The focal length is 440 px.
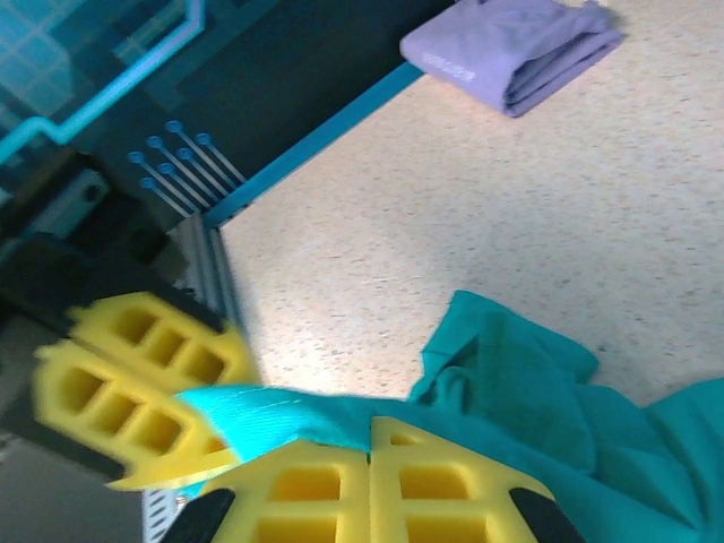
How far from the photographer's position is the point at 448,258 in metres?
0.437

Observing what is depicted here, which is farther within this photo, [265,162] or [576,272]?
[265,162]

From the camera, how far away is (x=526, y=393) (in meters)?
0.266

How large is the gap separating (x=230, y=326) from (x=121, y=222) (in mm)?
64

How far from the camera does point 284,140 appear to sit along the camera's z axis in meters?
0.705

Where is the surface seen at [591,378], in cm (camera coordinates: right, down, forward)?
(16.5, 7.4, 32.0)

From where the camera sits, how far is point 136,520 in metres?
0.446

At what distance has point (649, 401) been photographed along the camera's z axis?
295 mm

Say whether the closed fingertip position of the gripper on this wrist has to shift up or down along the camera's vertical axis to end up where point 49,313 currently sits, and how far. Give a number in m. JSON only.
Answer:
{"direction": "up", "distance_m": 0.025}

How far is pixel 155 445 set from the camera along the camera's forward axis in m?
0.118

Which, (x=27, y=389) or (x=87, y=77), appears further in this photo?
(x=87, y=77)

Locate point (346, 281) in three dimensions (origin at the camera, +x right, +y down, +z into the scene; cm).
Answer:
(-1.9, 0.6, 48.5)

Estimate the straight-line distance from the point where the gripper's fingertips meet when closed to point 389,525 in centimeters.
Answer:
3.8

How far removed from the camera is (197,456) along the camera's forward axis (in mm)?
118

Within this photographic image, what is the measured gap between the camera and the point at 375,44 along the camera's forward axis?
0.658m

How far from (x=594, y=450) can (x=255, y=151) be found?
2.033 ft

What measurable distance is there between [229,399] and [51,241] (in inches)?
2.74

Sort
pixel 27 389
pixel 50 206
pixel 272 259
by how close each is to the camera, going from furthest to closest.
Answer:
pixel 272 259 > pixel 50 206 > pixel 27 389

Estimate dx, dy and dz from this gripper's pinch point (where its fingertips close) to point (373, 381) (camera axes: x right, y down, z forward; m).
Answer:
(0.008, 0.061, 0.309)

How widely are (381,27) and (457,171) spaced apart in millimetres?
301

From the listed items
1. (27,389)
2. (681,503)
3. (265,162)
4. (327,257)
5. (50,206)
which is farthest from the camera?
(265,162)

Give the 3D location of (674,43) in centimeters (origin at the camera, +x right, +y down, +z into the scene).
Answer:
(31.7, -23.7, 44.7)

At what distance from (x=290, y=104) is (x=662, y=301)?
0.555 metres

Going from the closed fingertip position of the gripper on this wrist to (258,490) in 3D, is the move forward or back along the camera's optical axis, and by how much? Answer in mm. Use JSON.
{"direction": "back", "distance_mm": 29}

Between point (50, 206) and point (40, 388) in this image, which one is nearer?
point (40, 388)

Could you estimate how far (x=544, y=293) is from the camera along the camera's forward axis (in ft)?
1.217

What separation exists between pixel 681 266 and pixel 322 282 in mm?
333
